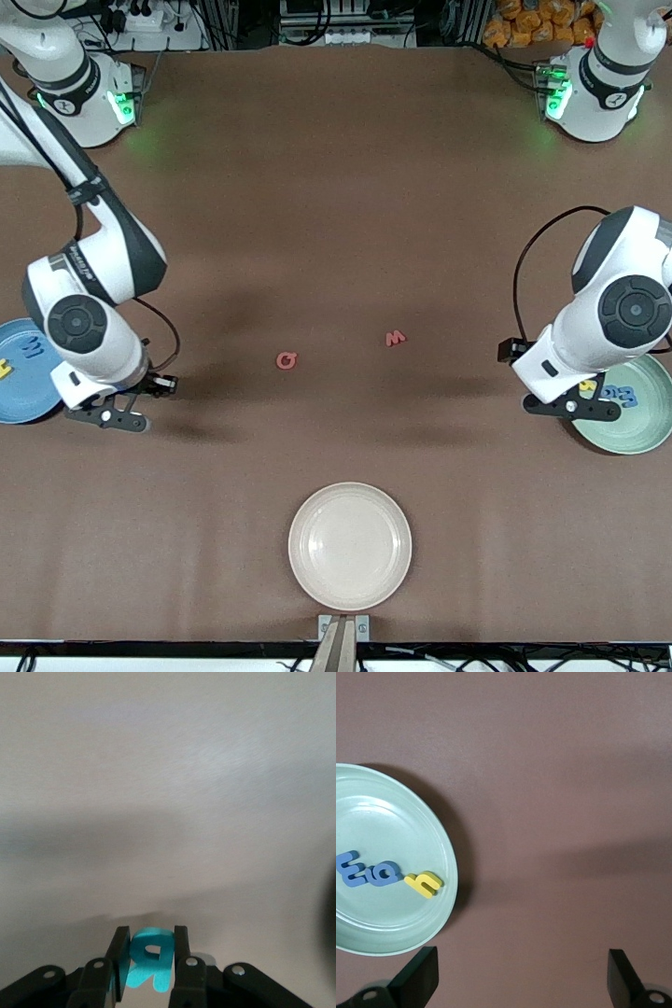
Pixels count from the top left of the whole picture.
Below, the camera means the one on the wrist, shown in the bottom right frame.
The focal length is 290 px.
Please say distance from gripper finger tip until the green plate at [346, 933]. Give it in centimeters. 25.7 cm.
